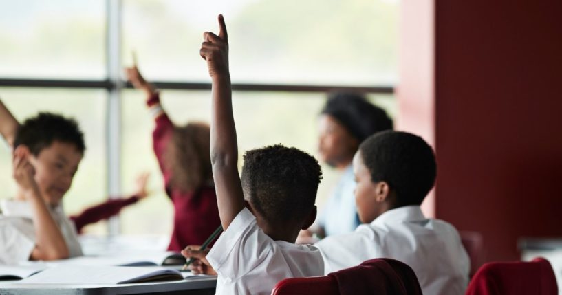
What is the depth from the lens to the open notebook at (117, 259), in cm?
422.5
